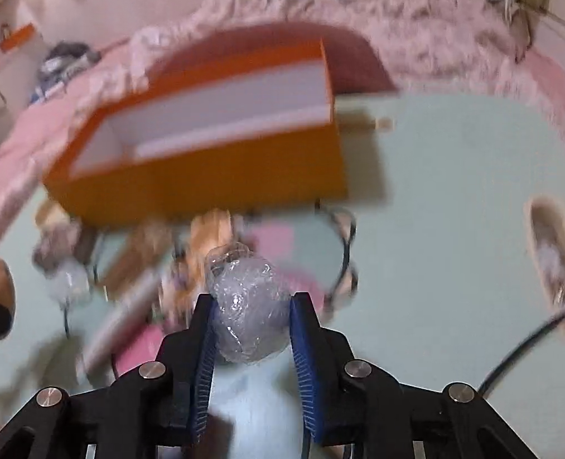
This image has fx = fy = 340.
Prompt: Which is nearer to the camera, would you say: point 91,194 or point 391,75?
Response: point 91,194

Prompt: Between point 151,420 and point 230,317, how far is it (cm)? A rough figure will do.
Response: 5

Prompt: Let me know the depth of point 322,351. (Unit: cm) A rough figure will do.
Response: 8

Prompt: Quick one: depth of point 230,317 (cm)? A rough figure will do.
Response: 10

Prompt: Camera-to-point 427,404 range (cm)? A rough figure will do.
Response: 7

Prompt: depth from camera for point 435,102
(Unit: cm) A rough figure will do.
Response: 28

Prompt: Camera distance of point 151,420 (cm)? A rough figure will do.
Response: 6

